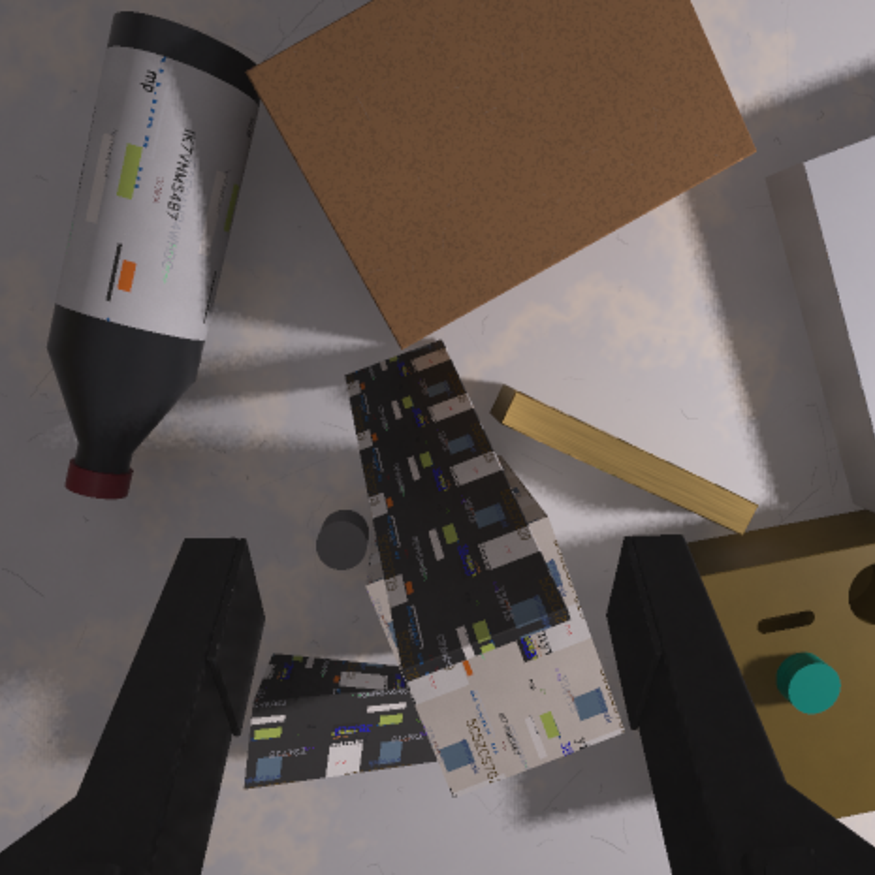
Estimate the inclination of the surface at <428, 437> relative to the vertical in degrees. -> 25 degrees.
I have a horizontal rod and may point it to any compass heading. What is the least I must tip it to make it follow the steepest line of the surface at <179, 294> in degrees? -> 48 degrees.
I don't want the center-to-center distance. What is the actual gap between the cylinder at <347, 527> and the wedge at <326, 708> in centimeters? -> 6 cm.
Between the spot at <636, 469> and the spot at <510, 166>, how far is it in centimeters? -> 17 cm.
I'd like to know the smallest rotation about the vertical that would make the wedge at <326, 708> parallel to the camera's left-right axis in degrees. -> 8 degrees.
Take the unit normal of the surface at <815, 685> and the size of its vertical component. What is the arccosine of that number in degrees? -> 0 degrees.
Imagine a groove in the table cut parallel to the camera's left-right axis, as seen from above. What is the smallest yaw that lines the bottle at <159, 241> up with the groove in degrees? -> 75 degrees.
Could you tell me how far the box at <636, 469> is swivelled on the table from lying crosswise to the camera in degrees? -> 25 degrees.
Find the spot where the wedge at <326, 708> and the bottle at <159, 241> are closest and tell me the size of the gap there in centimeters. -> 12 cm.
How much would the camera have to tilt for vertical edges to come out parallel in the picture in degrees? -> 81 degrees.
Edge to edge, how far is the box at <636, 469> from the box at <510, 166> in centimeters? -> 5 cm.
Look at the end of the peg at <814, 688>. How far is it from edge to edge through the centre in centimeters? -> 3 cm.
